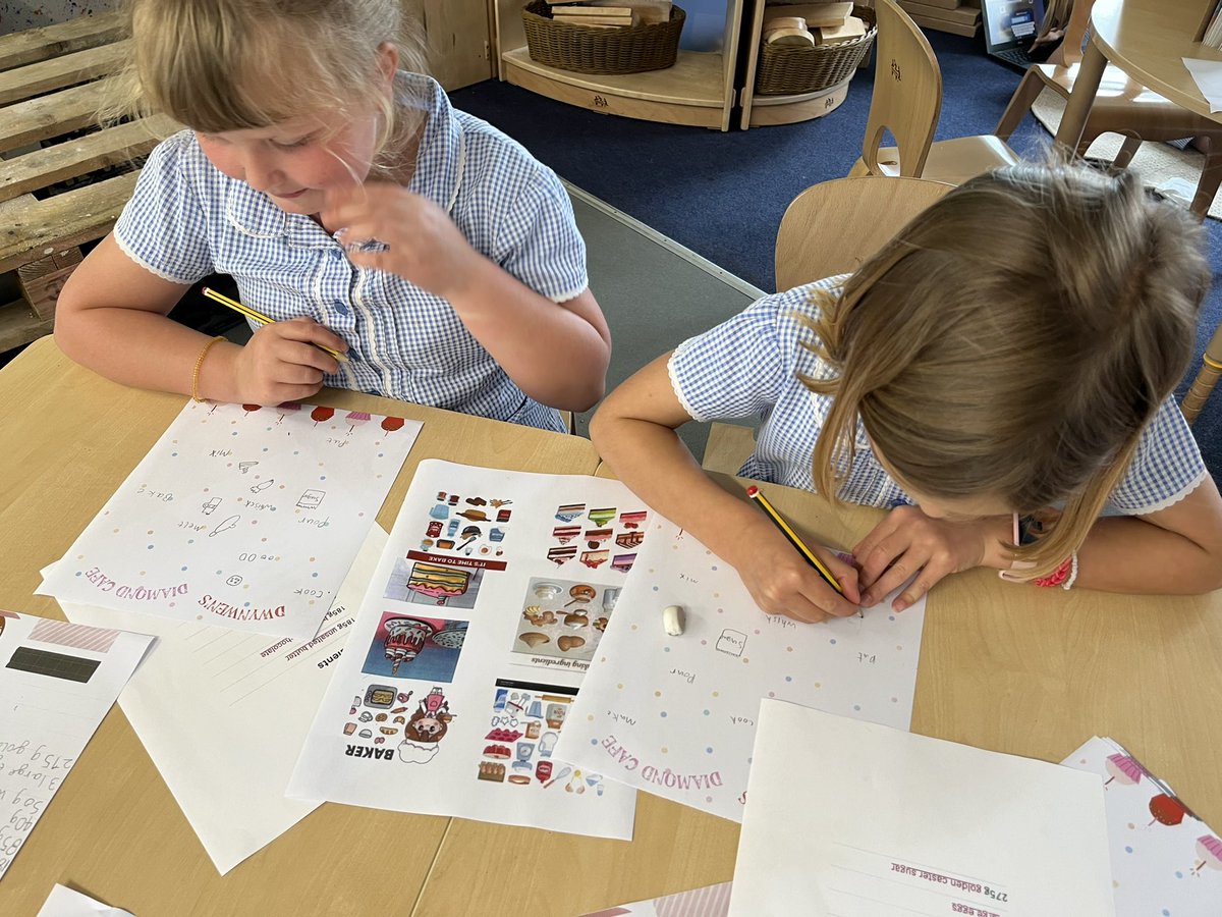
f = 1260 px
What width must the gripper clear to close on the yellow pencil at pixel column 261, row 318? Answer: 8mm.
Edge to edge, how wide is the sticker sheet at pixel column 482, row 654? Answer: 228mm.
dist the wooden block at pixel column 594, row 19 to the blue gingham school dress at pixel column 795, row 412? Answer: 1750mm.
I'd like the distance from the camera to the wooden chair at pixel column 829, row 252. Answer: 1194mm.
